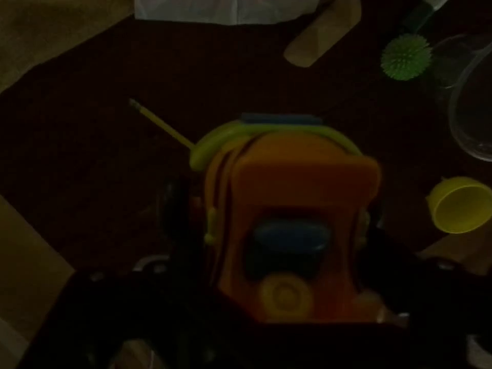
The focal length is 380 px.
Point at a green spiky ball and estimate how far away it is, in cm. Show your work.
Location: (406, 53)
Edge pixels: (396, 37), (415, 76)
Span in pixels = sqrt((415 - 396)^2 + (76 - 37)^2) = 43 px
Physical span: about 3.8 cm
Distance from the camera = focal length * physical span / span in pixels = 380 * 3.8 / 43 = 33.6 cm
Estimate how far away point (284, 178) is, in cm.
12.6
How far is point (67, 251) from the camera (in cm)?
49.6
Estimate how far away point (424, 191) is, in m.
0.41
